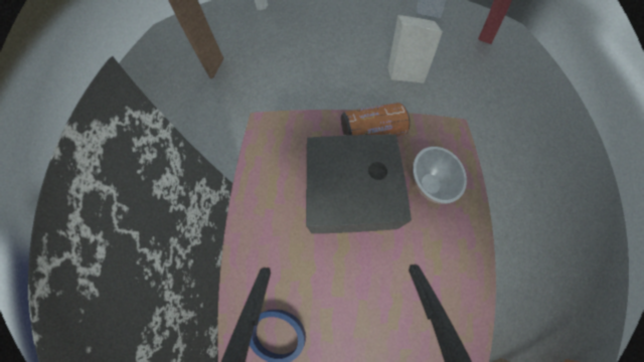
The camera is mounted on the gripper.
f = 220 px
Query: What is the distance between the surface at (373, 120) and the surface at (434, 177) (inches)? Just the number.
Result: 6.3
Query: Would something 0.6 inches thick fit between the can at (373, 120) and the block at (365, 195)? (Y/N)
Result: N.
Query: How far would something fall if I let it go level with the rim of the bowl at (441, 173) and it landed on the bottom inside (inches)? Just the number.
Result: 1.9
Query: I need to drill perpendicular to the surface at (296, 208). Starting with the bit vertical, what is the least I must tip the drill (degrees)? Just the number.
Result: 0
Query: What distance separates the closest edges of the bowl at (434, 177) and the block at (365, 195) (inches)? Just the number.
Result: 1.0
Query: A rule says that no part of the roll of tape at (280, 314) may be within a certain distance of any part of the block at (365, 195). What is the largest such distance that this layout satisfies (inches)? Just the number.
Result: 5.5
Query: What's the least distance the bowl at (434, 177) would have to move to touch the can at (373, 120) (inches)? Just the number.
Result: 2.1
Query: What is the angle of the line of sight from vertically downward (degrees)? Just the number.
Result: 23
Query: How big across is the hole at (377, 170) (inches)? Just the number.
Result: 1.2
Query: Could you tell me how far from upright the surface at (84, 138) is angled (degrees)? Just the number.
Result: 0
